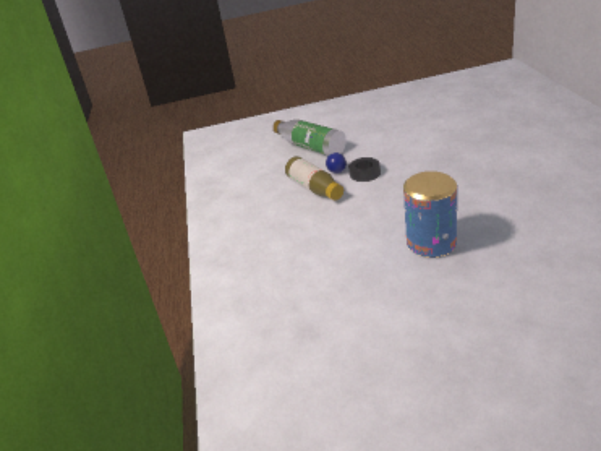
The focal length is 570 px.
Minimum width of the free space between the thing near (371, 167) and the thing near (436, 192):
17 centimetres
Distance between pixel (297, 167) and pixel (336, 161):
8 centimetres
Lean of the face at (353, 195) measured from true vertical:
90 degrees
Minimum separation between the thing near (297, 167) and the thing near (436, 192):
15 centimetres
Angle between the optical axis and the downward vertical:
54 degrees
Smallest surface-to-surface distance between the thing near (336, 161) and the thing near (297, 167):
2 centimetres
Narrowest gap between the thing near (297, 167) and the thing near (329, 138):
5 centimetres
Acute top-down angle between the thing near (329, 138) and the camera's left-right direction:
43 degrees
